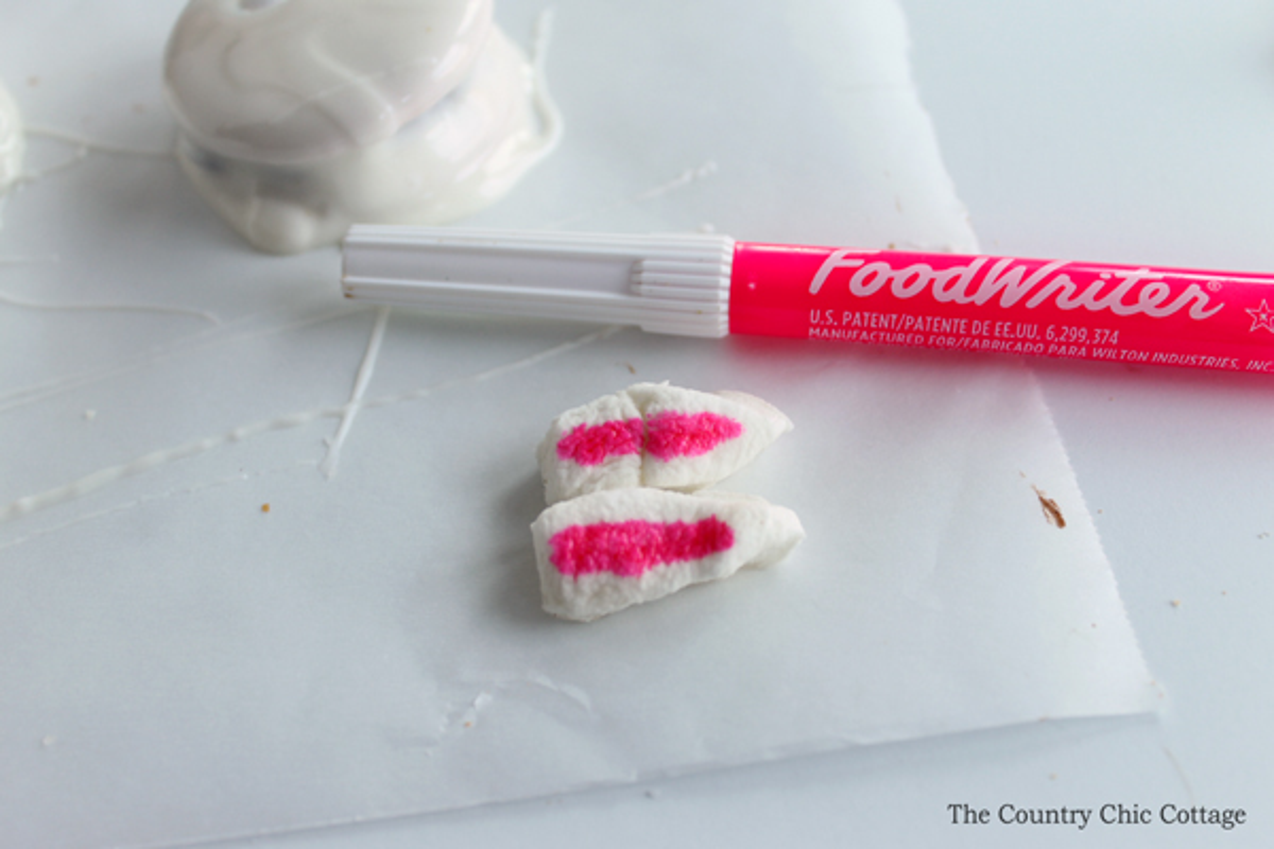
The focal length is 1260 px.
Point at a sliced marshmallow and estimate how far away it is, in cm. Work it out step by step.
Location: (650, 546)
Edge pixels: (538, 563), (799, 523)
Size in the image = √((799 - 538)² + (563 - 523)²) = 264 px
True size ≈ 2.7 cm
Distance from the camera = focal length · true size / size in the image = 1260 · 2.7 / 264 = 12.9 cm
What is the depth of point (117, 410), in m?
0.149
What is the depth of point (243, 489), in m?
0.143
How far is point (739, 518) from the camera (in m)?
0.129
